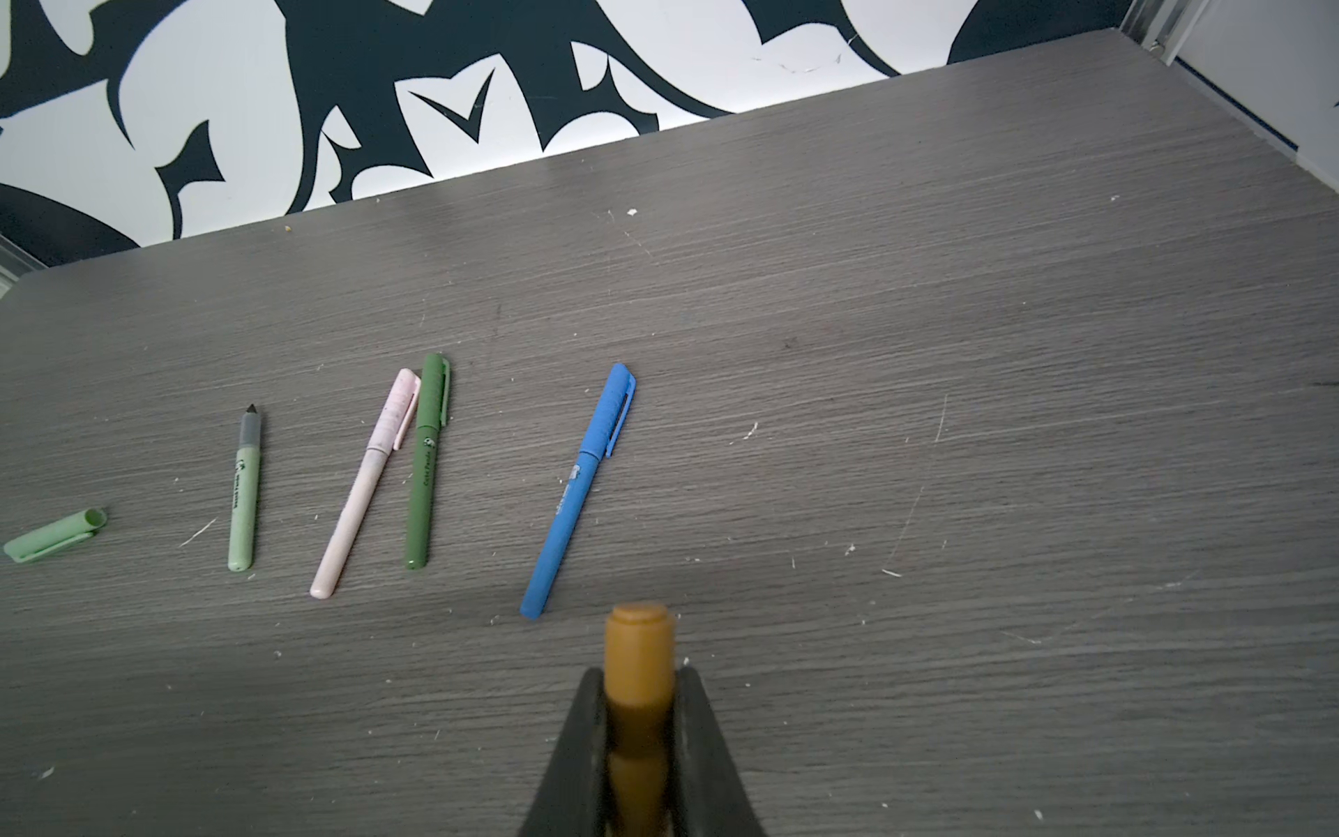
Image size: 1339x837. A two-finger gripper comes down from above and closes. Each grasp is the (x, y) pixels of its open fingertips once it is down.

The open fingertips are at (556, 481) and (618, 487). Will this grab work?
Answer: Yes

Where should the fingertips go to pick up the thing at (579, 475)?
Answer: [[559, 476], [613, 489]]

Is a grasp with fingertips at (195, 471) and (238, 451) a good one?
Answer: No

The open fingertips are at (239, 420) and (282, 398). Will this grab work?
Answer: No

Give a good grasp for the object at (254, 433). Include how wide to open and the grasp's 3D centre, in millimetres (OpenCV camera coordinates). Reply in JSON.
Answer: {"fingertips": [[230, 491], [275, 469]], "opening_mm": 31, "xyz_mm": [-250, 34, 304]}

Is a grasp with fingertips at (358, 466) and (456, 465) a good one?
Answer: Yes

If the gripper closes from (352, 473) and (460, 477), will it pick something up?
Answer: Yes

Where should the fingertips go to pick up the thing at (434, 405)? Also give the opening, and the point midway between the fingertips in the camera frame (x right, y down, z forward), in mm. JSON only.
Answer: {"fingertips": [[354, 467], [460, 466]], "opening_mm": 73, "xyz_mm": [-141, 25, 285]}

